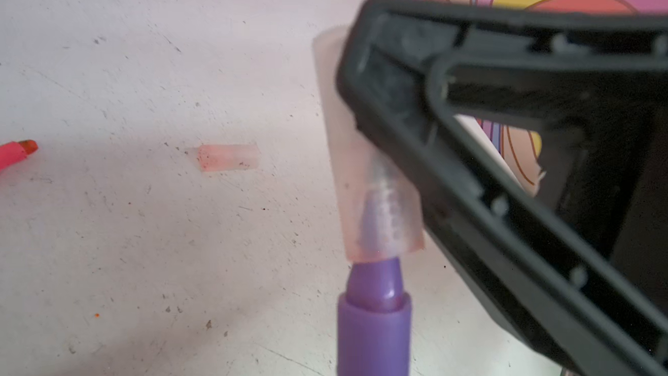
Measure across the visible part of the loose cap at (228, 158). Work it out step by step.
Physical span ≈ 3.8 cm
Opposite edges: (197, 158), (258, 158)
Span in pixels = 258 − 197 = 61 px
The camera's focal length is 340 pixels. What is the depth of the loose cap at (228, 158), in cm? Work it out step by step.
Depth = focal length × physical span / span in pixels = 340 × 3.8 / 61 = 21.2 cm
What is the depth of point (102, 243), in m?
0.16
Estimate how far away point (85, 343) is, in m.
0.14
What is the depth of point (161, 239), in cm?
18.1
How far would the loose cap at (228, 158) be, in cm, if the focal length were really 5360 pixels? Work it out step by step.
Depth = focal length × physical span / span in pixels = 5360 × 3.8 / 61 = 333.9 cm
